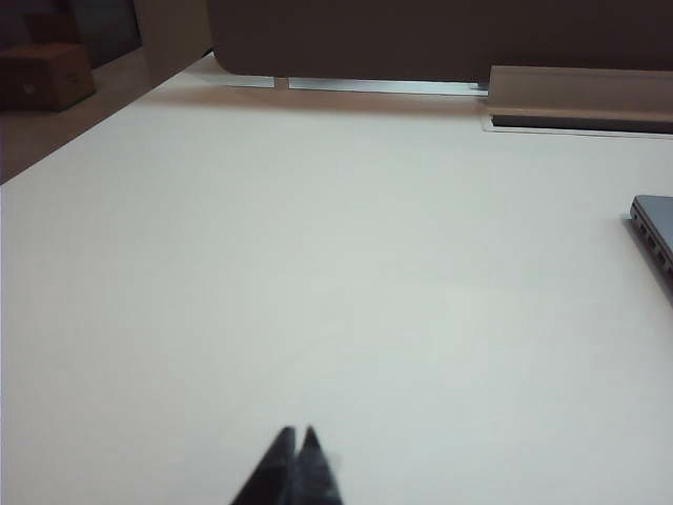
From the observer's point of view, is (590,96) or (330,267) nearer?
(330,267)

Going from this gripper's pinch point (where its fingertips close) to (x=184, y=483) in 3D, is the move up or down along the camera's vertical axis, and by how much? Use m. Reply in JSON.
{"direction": "down", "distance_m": 0.071}

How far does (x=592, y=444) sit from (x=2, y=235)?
0.464 m

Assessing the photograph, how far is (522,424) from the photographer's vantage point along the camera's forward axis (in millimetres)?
253

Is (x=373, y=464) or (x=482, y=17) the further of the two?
(x=482, y=17)

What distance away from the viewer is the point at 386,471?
232 mm

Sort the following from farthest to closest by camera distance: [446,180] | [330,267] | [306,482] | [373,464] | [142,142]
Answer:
[142,142]
[446,180]
[330,267]
[373,464]
[306,482]

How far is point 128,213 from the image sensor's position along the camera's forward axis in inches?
17.36

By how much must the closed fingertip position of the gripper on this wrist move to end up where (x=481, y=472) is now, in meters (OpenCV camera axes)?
(0.075, 0.068, 0.136)

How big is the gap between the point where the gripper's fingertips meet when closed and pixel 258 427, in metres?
0.170

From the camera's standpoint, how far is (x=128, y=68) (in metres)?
3.655

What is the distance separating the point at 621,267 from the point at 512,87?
0.396 metres

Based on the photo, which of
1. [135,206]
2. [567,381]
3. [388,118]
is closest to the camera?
[567,381]

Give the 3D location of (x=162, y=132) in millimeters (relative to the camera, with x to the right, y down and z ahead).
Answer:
(-233, -155, 611)

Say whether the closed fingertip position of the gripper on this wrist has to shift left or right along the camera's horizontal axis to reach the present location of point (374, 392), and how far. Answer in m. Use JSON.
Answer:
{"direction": "right", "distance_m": 0.026}

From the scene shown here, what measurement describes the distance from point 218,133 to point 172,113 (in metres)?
0.112

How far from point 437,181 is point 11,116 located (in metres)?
3.155

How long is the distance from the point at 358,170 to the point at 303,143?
0.101 meters

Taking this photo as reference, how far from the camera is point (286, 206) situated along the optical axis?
0.450 metres

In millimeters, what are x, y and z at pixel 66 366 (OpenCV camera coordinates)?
(-167, 68, 288)

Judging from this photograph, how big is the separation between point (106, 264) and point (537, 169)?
43.0 centimetres

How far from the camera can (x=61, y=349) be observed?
0.982 ft

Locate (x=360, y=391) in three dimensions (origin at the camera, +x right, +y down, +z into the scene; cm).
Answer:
(0.8, 7.8, 27.1)

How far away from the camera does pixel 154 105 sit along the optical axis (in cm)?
70.3

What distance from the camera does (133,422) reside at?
0.255 meters

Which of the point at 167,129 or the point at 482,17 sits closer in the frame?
the point at 167,129

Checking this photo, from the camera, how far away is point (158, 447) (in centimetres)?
24.3
